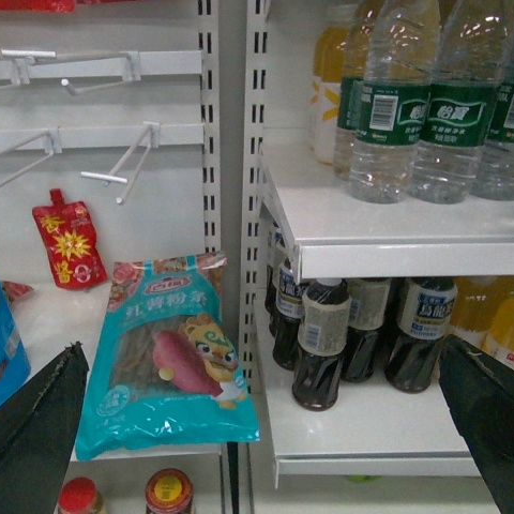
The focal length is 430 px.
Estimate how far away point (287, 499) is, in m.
0.752
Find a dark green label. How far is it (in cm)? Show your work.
Pixel: (394, 107)
Endpoints: (361, 110), (424, 117)
Apparent span = √((424 - 361)² + (117 - 110)²) = 63 px
Actual span ≈ 6.0 cm
Distance = focal length · actual span / apparent span = 430 · 6.0 / 63 = 41.0 cm
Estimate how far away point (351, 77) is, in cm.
46.6
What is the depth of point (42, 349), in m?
0.628
